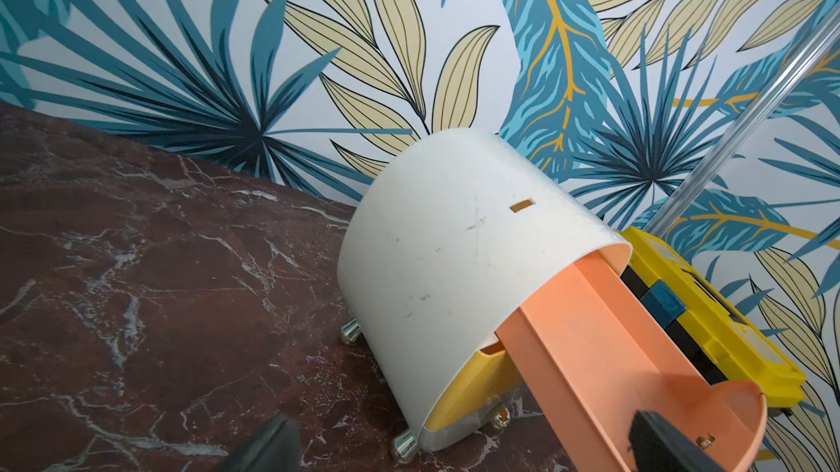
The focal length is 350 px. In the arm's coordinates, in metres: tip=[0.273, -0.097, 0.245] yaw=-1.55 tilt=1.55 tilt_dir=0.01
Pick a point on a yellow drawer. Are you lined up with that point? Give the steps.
Yellow drawer: pixel (468, 394)
Where the gripper would land if lowered straight down: below the picture
Offset right in the picture ≈ 0.065 m
Offset up in the picture ≈ 0.105 m
Picture right, in the arm's axes = (cos(yaw), sin(yaw)) = (cos(-1.55), sin(-1.55)) = (0.021, -1.000)
Picture up, in the arm's axes = (-sin(yaw), cos(yaw)) = (1.000, 0.021)
Move = offset right · picture right + offset up · picture up = 0.065 · (0.021, -1.000) + 0.105 · (1.000, 0.021) = (0.106, -0.063) m
Goal = tip + move = (0.273, -0.097) + (0.106, -0.063) = (0.379, -0.160) m
Distance to move = √(0.106² + (-0.063)²) = 0.123 m
Lined up (within 0.02 m)? 0.123 ≥ 0.02, so no
